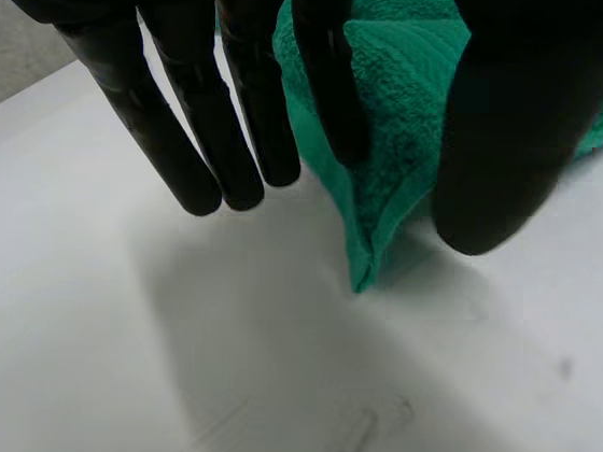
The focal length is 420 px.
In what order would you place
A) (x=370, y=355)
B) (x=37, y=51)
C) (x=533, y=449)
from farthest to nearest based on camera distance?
(x=37, y=51) > (x=370, y=355) > (x=533, y=449)

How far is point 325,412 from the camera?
0.177m

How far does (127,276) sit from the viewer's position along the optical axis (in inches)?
10.22

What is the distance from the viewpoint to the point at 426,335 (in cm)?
18.5

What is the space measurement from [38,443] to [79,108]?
13.53 inches

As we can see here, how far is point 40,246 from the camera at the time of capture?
0.300 m

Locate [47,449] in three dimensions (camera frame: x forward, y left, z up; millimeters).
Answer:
(199, 119, -106)

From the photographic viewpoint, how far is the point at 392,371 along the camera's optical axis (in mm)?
180

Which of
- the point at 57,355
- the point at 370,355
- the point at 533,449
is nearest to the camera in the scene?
the point at 533,449

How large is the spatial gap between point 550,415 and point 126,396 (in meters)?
0.188

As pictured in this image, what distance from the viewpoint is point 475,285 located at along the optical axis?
19.4 centimetres

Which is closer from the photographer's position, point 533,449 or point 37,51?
point 533,449

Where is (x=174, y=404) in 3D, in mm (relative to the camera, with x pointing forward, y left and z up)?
(197, 59, -84)

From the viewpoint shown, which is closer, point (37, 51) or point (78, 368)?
point (78, 368)

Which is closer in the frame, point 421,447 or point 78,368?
point 421,447

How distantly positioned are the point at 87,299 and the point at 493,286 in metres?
0.227

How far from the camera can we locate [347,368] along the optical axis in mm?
187

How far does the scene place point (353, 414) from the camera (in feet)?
0.568

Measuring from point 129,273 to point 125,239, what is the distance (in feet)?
0.104

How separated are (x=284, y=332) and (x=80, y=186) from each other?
23.0 centimetres

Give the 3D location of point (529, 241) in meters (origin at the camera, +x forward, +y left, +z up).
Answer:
(0.203, -0.112, -0.008)

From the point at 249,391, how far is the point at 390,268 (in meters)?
0.090

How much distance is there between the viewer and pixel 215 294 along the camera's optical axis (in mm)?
233
